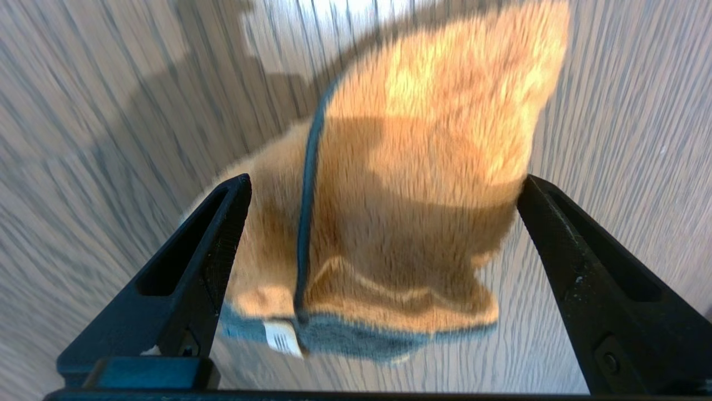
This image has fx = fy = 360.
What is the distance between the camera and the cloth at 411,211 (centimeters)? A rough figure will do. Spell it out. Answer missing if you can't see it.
Eleven centimetres
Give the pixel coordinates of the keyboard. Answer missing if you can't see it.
missing
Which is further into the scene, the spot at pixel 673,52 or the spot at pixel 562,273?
The spot at pixel 673,52
